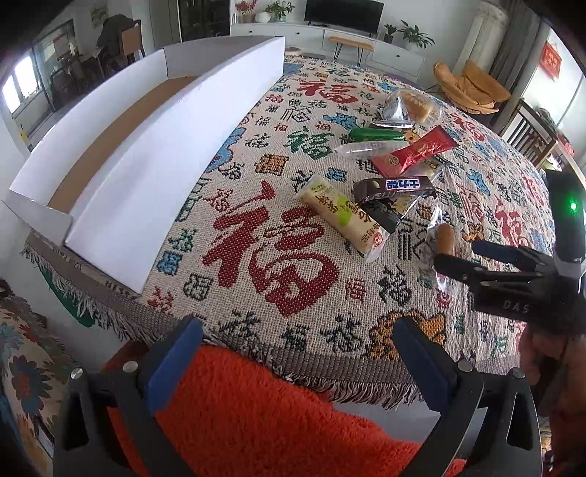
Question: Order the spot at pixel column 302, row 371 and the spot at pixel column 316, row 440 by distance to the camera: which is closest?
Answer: The spot at pixel column 316, row 440.

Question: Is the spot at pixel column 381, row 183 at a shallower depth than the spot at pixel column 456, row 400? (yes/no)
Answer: No.

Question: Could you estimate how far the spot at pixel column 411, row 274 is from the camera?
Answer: 20.1 cm.

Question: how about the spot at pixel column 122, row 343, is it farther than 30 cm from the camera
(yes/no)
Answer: No.

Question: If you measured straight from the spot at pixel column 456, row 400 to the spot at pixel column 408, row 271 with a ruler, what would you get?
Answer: 16.9 cm.

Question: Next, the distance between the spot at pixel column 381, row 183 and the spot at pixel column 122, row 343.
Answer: 30.5 cm.

